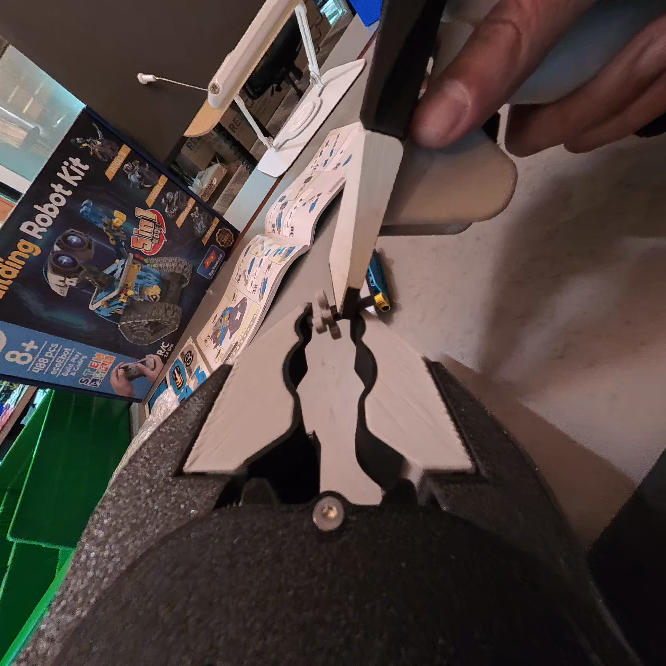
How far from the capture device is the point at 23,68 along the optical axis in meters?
2.530

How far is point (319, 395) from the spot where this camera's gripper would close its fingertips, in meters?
0.090

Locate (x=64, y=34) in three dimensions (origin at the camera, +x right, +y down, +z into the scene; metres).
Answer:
(-0.313, -0.348, 0.325)

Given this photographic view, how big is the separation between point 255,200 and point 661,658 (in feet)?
1.897

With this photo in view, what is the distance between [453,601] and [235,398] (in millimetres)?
64

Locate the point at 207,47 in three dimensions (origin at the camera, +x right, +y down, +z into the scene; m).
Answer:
(-0.157, -0.358, 0.350)

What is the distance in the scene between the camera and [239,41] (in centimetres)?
35.2

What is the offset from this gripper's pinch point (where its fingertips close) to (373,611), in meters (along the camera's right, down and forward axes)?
(0.006, 0.055, -0.112)

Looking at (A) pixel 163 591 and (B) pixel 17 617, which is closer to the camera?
(A) pixel 163 591

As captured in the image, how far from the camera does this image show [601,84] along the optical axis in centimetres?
9.7

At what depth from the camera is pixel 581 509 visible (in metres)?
0.108

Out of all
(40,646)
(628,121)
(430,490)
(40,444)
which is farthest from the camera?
(40,444)

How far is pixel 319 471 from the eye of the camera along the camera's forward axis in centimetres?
18.8

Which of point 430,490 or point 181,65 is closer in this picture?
point 430,490

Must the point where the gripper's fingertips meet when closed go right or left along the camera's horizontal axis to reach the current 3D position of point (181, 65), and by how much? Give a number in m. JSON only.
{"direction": "left", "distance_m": 0.192}

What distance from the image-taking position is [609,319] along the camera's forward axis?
12.5 cm

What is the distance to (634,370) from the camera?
0.373 ft

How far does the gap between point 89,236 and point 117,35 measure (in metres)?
0.240

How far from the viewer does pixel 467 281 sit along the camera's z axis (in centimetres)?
17.6

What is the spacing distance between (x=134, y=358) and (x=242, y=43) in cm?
44.2

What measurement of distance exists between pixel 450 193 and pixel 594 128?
0.071 meters

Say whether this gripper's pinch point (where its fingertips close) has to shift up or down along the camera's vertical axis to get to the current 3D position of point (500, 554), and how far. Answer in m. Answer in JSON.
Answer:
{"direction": "down", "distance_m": 0.051}

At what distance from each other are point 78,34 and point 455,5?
486mm

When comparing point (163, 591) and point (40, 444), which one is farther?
point (40, 444)

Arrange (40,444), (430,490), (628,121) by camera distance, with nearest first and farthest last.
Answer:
(430,490)
(628,121)
(40,444)

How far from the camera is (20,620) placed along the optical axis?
12.73 inches

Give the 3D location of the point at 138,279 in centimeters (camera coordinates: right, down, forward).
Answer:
(-27.5, -7.6, 39.5)
